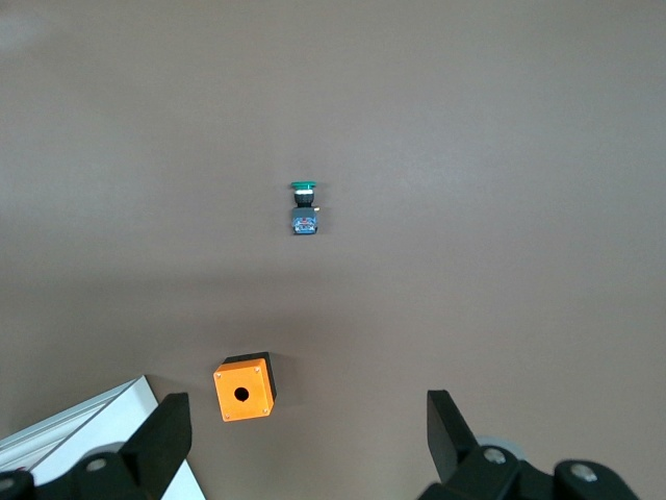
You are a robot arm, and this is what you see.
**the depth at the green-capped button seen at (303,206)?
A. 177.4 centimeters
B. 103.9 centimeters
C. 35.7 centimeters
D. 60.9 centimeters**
D

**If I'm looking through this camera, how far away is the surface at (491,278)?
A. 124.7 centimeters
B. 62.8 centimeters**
B

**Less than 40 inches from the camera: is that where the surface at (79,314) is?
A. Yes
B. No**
A

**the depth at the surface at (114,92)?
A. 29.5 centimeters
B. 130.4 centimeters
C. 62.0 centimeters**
C

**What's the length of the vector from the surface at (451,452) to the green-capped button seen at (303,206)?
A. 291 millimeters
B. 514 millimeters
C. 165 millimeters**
B

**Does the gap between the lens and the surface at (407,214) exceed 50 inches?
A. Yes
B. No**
B

